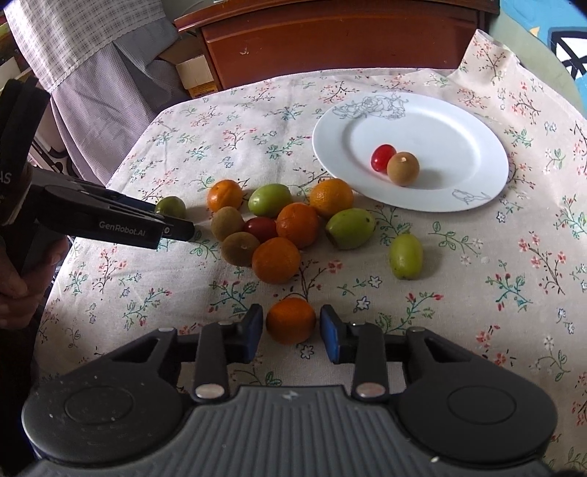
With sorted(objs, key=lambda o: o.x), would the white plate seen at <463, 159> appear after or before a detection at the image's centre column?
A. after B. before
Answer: A. after
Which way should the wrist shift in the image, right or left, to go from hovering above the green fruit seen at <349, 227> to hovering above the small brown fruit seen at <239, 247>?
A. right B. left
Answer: B. left
